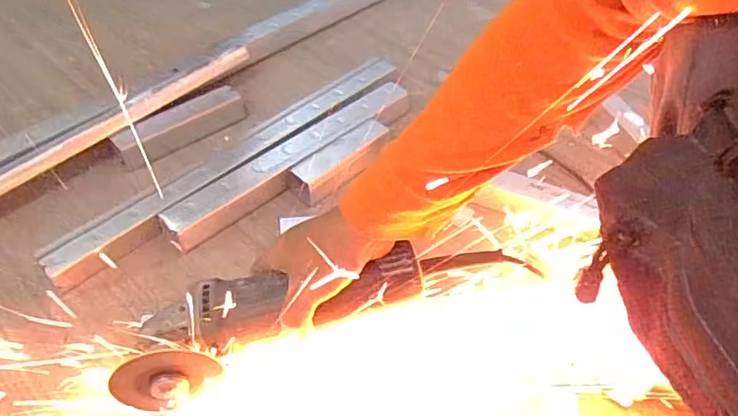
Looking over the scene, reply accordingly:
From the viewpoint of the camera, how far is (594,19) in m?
0.33

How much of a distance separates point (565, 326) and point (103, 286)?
0.48 m

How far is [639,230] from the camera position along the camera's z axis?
268 mm

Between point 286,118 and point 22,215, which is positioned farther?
point 286,118

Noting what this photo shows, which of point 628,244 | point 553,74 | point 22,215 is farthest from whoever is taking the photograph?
point 22,215

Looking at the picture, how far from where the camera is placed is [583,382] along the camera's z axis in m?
0.53

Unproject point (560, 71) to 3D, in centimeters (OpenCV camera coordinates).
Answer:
(12.1, -8.7, 34.8)

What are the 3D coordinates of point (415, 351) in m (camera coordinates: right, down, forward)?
(0.044, 0.136, 0.521)

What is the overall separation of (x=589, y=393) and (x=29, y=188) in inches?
25.03

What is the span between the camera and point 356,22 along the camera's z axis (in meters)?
0.95

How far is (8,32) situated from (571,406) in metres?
0.93

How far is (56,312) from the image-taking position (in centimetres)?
55.5

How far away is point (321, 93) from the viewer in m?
0.75

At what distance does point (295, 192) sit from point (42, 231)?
0.29m

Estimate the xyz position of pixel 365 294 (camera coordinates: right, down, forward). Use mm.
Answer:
(-3, 72, 457)

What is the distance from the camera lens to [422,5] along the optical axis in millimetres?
1019

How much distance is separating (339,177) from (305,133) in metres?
0.08

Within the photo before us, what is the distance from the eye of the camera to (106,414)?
486 millimetres

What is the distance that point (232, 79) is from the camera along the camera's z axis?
77.9 cm

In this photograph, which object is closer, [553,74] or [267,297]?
[553,74]

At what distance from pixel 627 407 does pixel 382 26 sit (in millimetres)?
713

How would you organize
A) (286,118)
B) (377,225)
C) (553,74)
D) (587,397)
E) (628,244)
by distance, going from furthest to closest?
(286,118)
(587,397)
(377,225)
(553,74)
(628,244)
